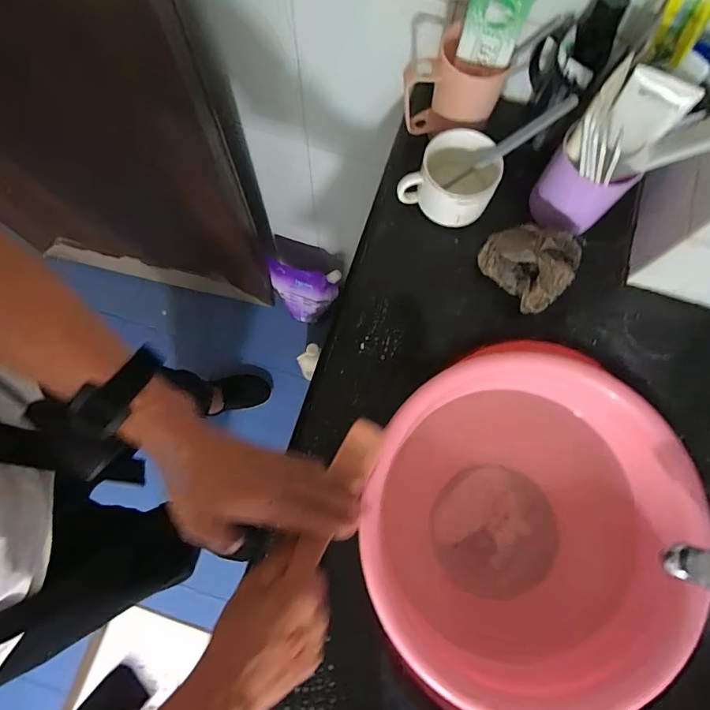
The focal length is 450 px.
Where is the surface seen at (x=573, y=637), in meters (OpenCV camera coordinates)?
(0.230, 0.298, 0.473)

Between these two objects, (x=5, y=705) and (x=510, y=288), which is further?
(x=5, y=705)

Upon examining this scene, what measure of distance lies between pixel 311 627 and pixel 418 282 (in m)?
0.36

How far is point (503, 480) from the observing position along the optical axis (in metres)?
0.56

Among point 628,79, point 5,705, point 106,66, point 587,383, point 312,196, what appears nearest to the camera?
point 628,79

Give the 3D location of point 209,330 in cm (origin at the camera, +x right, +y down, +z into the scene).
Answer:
(-41.8, -6.9, 128.9)

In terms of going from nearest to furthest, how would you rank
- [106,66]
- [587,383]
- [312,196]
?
[587,383]
[106,66]
[312,196]

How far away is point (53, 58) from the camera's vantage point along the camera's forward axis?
1.831ft

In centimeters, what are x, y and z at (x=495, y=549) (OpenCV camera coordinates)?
(16.8, 23.2, 53.6)

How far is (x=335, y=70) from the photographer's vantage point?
654 millimetres

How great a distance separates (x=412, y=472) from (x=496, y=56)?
468mm

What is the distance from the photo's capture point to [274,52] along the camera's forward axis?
65.6cm

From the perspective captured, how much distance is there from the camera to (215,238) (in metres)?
1.03

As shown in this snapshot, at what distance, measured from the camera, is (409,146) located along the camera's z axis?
25.37 inches

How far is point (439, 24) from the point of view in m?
0.53

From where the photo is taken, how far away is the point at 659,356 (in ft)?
1.65

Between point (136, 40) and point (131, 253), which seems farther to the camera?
point (131, 253)

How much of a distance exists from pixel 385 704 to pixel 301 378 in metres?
0.90

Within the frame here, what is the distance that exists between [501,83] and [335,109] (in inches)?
10.62

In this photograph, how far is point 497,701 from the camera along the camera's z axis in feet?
1.35

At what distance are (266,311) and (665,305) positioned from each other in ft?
3.27

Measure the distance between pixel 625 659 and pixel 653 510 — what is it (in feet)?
0.49

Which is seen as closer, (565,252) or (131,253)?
(565,252)
